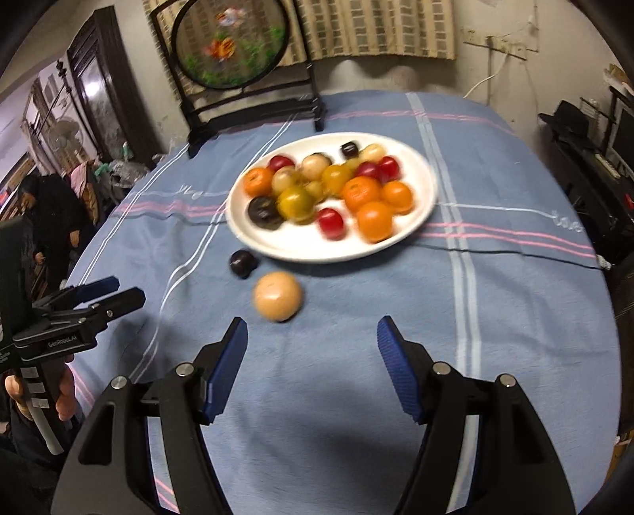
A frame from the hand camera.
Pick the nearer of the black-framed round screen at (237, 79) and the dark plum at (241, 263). dark plum
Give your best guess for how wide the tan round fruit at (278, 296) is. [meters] 0.045
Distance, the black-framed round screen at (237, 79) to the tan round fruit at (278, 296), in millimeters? 536
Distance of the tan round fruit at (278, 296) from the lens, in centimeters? 20.6
